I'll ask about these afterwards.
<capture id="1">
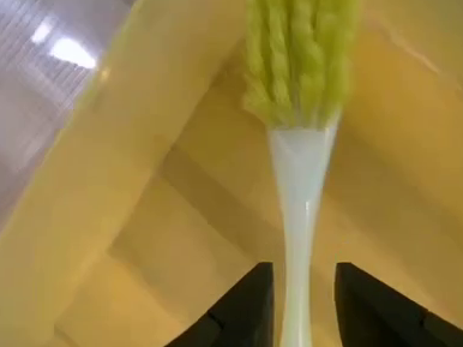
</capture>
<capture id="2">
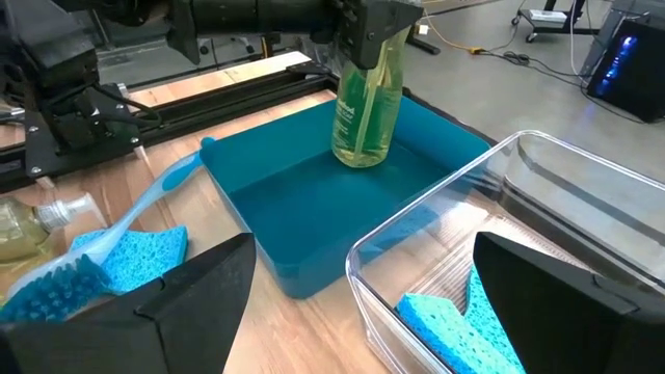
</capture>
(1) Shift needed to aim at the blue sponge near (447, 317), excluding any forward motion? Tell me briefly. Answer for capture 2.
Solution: Go 6.6 centimeters to the right and 11.2 centimeters down.
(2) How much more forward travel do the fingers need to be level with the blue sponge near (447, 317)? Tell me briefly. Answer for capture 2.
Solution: It's 9.2 centimeters.
